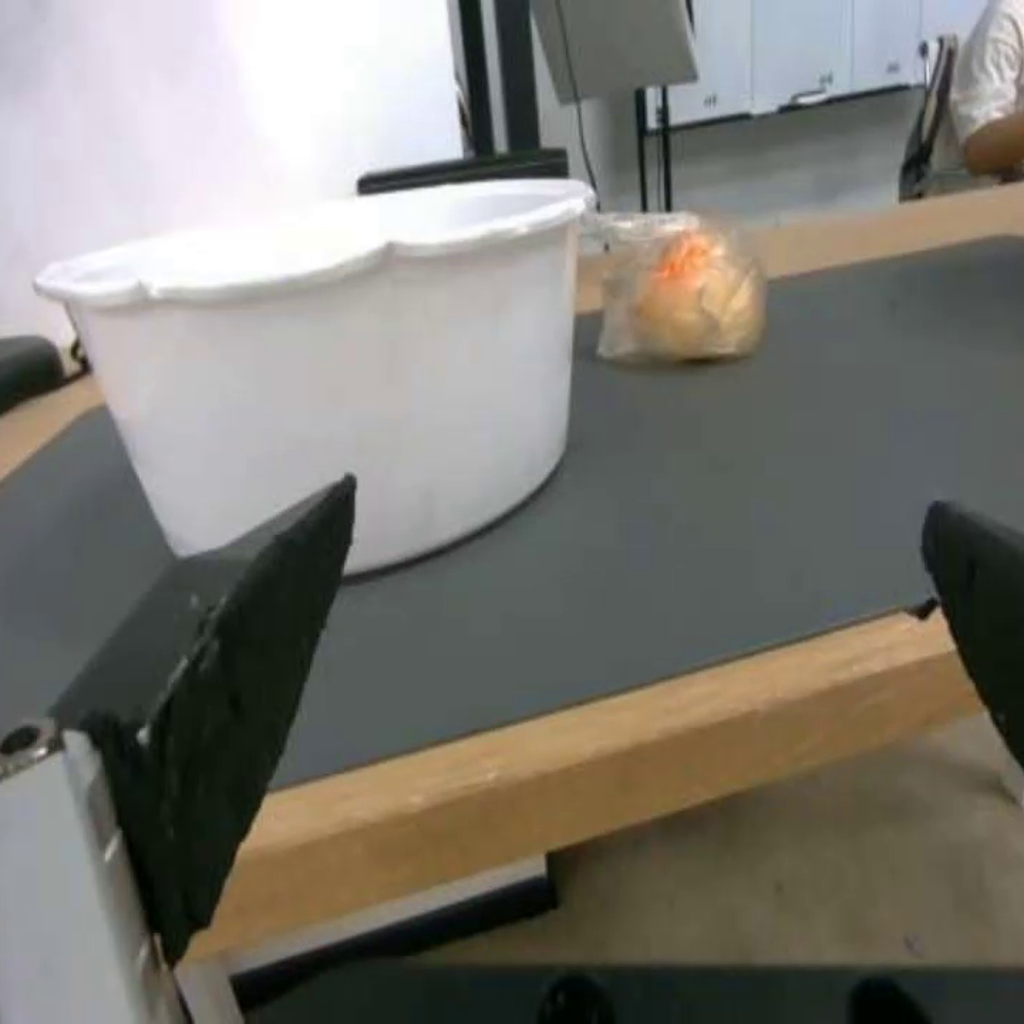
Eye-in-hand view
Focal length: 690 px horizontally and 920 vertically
How wide should I open the fingers to get around the bun at pixel <683, 292>?
Options: 0.104 m | 0.164 m
=> 0.104 m
Estimate depth: the bowl at pixel <326, 364>.
Options: 0.239 m | 0.129 m
=> 0.239 m
How much distance separates the camera from the bun at pixel <683, 292>?
Options: 0.192 m | 0.088 m | 0.422 m
=> 0.422 m
